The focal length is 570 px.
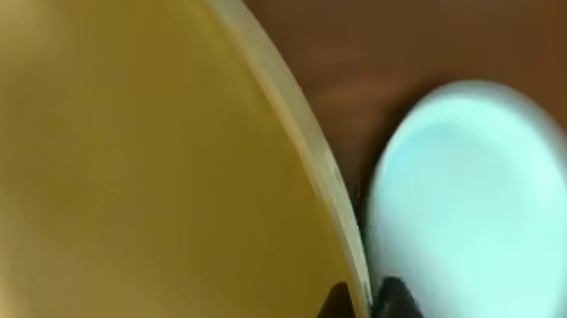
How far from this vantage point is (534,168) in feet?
1.226

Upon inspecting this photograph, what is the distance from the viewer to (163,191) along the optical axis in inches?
4.76

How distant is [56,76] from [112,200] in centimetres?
2.8

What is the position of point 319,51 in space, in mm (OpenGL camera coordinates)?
(22, 64, -333)

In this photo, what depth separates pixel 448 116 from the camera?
35.2 centimetres

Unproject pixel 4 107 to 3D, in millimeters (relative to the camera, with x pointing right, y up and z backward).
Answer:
(-59, 11, -127)

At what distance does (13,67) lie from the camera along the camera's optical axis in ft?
0.407

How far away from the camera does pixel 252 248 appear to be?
0.114m

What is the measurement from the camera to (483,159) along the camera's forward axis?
0.362 meters

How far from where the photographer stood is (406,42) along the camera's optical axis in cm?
36.2

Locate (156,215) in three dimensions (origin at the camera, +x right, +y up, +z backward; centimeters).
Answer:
(-2.6, -1.2, -12.3)

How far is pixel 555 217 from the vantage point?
1.225ft

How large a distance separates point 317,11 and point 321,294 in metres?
0.259

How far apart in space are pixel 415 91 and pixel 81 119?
0.878 ft

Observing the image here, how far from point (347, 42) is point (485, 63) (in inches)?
4.41

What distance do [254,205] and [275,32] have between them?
22.6 centimetres

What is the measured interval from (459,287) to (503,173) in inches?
3.35

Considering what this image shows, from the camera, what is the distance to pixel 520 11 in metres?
0.413

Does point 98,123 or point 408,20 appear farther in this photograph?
point 408,20
